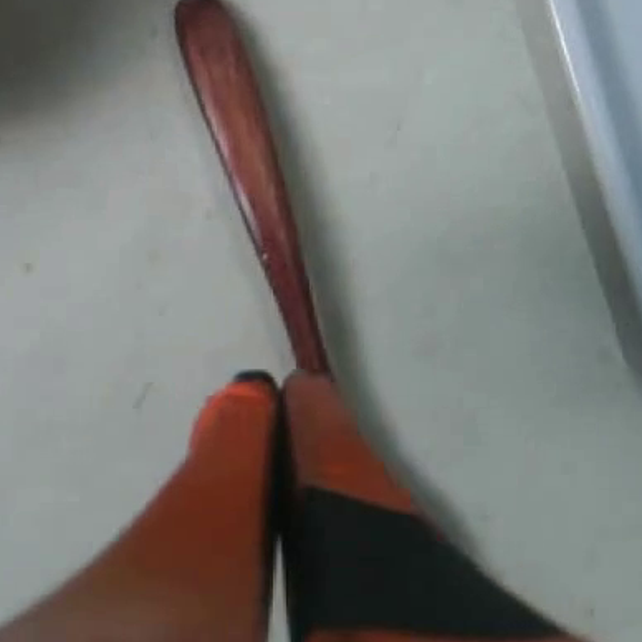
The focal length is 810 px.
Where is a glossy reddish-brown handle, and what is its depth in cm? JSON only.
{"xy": [214, 50], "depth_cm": 18.9}
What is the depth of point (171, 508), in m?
0.08
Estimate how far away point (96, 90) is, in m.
0.19
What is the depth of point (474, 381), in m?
0.20
